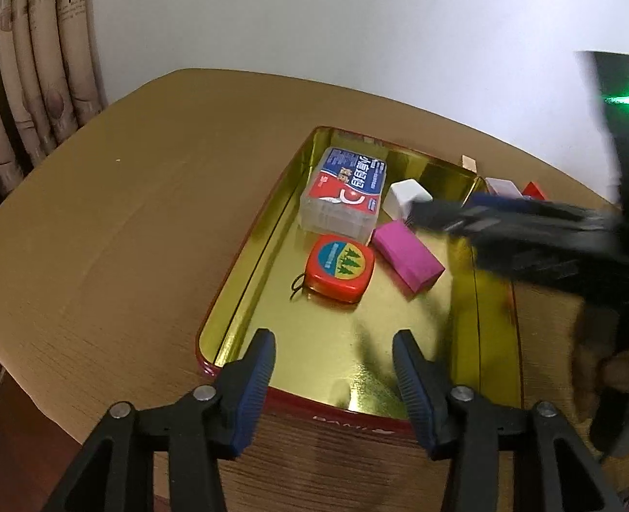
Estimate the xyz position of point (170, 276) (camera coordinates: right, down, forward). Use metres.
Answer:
(-0.113, 0.017, 0.216)

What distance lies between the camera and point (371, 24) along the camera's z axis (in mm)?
391

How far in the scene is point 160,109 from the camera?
0.377 m

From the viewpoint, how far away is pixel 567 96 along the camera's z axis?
349mm

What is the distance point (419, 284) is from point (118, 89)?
85.4 cm

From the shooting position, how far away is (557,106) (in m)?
0.373

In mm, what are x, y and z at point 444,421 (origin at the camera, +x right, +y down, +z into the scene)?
(36, 48, 71)

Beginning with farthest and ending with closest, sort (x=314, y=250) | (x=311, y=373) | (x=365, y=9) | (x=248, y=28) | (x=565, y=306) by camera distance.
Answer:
(x=248, y=28) > (x=365, y=9) > (x=565, y=306) > (x=314, y=250) > (x=311, y=373)

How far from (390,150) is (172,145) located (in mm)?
255

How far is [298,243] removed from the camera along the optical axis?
0.789 ft

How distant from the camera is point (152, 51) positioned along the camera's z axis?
49.6cm

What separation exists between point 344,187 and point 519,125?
1.529 feet

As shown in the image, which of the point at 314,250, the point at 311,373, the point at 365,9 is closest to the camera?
the point at 311,373

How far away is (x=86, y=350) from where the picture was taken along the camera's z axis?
0.551 ft

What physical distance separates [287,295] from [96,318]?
6.11 inches

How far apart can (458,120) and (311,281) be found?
474 millimetres

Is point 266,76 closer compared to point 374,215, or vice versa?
point 374,215

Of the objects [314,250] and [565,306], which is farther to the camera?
[565,306]

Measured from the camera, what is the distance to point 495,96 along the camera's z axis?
0.418 metres

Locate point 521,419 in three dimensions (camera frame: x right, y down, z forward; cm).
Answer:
(6.0, 4.9, 6.3)

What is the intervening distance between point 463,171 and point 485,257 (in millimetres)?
172

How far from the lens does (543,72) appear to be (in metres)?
0.340
